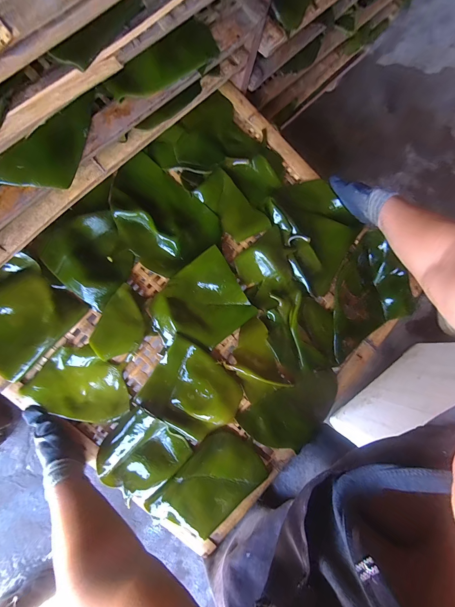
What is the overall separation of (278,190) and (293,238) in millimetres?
123

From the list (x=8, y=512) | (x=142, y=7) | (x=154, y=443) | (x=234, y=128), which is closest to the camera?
(x=142, y=7)

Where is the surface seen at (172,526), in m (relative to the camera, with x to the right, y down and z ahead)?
(-0.113, 0.452, 0.508)

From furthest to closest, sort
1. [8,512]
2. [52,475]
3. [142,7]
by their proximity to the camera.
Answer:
1. [8,512]
2. [52,475]
3. [142,7]

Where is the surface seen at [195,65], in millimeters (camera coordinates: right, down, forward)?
(-52, -361, 461)

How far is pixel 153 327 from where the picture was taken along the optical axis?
54.1 cm

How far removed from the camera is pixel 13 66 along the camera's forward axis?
9.37 inches

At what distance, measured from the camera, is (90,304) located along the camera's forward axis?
52.3 centimetres

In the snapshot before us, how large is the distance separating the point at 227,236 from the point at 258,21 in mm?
337

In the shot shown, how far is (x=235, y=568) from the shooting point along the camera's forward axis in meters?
0.402

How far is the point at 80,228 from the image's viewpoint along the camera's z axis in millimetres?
515

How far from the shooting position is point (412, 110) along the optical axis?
159.6cm

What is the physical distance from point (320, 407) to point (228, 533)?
0.330m

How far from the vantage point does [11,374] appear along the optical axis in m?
0.476

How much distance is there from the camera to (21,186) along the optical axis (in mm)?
378

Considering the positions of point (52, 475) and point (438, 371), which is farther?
point (438, 371)

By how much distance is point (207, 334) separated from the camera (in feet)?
1.798

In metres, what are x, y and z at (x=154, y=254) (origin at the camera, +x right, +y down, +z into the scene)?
(-0.150, -0.093, 0.557)

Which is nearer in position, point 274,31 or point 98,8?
point 98,8

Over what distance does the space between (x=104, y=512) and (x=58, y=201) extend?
491 mm

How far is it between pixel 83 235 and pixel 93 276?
0.248 ft

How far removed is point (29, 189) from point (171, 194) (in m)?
0.266
